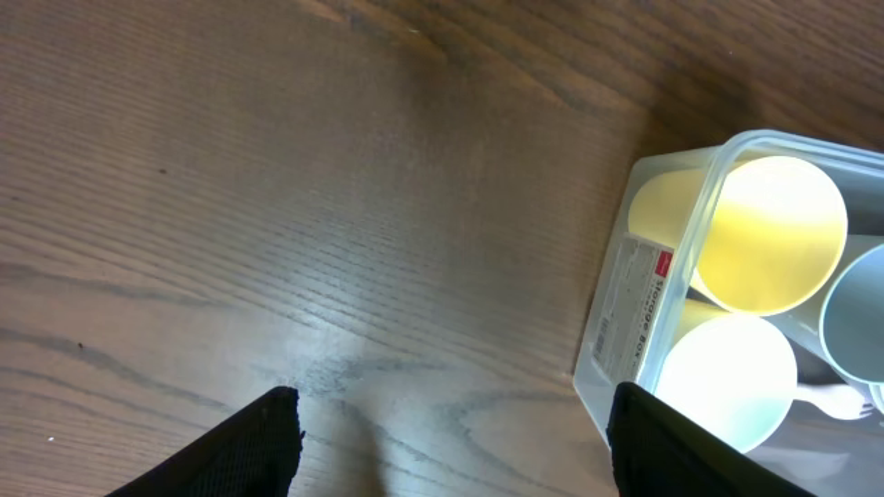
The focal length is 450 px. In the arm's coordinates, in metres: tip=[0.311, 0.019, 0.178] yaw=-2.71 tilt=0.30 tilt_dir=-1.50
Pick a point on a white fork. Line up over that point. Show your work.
White fork: at (839, 401)
Spot straight below the gripper: (410, 250)
Offset right in the image ≈ 0.306 m
Offset up in the image ≈ -0.108 m
Image right, in the arm's axes = (cos(yaw), sin(yaw)) = (cos(-2.71), sin(-2.71)) = (-0.908, -0.418)
Image up, in the arm's axes = (-sin(yaw), cos(yaw)) = (0.418, -0.908)
Move = offset right * image right + offset up * image up = 0.306 * (-0.908, -0.418) + (-0.108) * (0.418, -0.908) = (-0.323, -0.030) m
Target = tip + move = (0.311, 0.019) + (-0.323, -0.030) = (-0.012, -0.011) m
Length of the move = sqrt((-0.323)^2 + (-0.030)^2) = 0.324 m
Lined up already (within 0.02 m)? 0.324 >= 0.02, so no
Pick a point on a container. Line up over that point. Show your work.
Container: at (811, 439)
Spot straight below the gripper: (410, 250)
Offset right in the image ≈ 0.306 m
Offset up in the image ≈ -0.149 m
Image right, in the arm's axes = (cos(yaw), sin(yaw)) = (cos(-2.71), sin(-2.71)) = (-0.908, -0.418)
Image up, in the arm's axes = (-sin(yaw), cos(yaw)) = (0.418, -0.908)
Move = offset right * image right + offset up * image up = 0.306 * (-0.908, -0.418) + (-0.149) * (0.418, -0.908) = (-0.340, 0.007) m
Target = tip + move = (0.311, 0.019) + (-0.340, 0.007) = (-0.029, 0.026) m
Length of the move = sqrt((-0.340)^2 + 0.007^2) = 0.340 m
Lined up already (within 0.02 m)? 0.340 >= 0.02, so no
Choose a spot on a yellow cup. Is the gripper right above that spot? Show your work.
Yellow cup: at (778, 229)
Spot straight below the gripper: (410, 250)
Offset right in the image ≈ 0.187 m
Offset up in the image ≈ 0.023 m
Image right, in the arm's axes = (cos(yaw), sin(yaw)) = (cos(-2.71), sin(-2.71)) = (-0.908, -0.418)
Image up, in the arm's axes = (-sin(yaw), cos(yaw)) = (0.418, -0.908)
Move = offset right * image right + offset up * image up = 0.187 * (-0.908, -0.418) + 0.023 * (0.418, -0.908) = (-0.160, -0.099) m
Target = tip + move = (0.311, 0.019) + (-0.160, -0.099) = (0.151, -0.080) m
Length of the move = sqrt((-0.160)^2 + (-0.099)^2) = 0.188 m
Lined up (within 0.02 m)? 0.188 >= 0.02, so no
